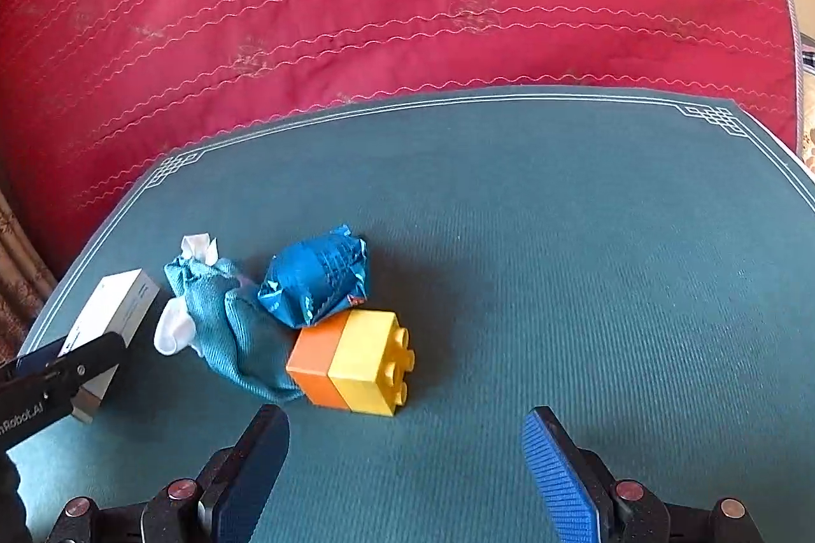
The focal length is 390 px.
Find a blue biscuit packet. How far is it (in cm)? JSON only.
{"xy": [315, 278], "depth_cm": 14.7}
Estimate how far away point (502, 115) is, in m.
0.322
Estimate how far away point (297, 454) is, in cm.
15.5
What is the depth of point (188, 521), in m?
0.063
